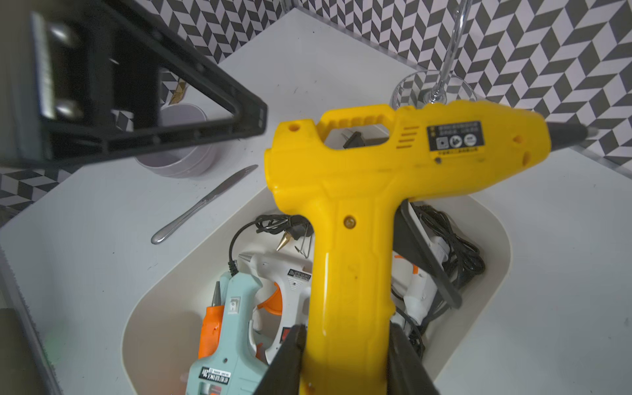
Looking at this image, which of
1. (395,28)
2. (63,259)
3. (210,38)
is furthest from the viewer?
(210,38)

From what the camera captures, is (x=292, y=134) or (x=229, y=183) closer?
(x=292, y=134)

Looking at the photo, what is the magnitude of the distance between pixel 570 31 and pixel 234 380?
545 mm

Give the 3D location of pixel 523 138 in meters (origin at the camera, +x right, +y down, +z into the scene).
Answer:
(0.072, -0.022, 0.080)

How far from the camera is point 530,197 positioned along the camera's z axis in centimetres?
33.4

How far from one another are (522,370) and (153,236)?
51.2 centimetres

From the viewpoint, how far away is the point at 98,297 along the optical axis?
31.1 centimetres

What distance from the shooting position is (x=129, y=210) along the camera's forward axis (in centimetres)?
36.0

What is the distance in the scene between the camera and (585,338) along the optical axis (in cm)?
25.9

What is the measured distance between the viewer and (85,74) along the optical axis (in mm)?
82

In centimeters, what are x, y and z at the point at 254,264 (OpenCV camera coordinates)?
(-9.5, 7.9, 30.2)

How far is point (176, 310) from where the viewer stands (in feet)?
0.90

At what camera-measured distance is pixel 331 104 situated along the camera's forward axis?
42.3cm

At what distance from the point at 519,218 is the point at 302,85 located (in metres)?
0.42

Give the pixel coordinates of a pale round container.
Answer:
(178, 150)

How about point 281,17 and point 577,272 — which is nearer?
point 577,272

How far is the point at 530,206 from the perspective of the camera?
32.8 cm

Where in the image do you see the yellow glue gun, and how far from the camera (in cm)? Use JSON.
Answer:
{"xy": [359, 178], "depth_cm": 7.6}
